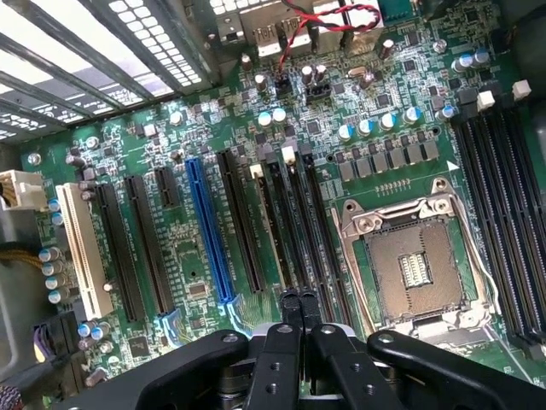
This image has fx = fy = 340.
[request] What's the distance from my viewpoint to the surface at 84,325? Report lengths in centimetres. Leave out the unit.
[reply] 21.1
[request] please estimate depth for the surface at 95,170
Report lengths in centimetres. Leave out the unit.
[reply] 22.0
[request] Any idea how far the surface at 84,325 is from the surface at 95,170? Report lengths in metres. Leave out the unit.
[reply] 0.099
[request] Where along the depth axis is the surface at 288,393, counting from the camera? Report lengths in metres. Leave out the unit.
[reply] 0.074
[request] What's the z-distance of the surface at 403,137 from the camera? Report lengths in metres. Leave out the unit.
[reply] 0.205
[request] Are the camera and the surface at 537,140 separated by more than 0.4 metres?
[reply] No.
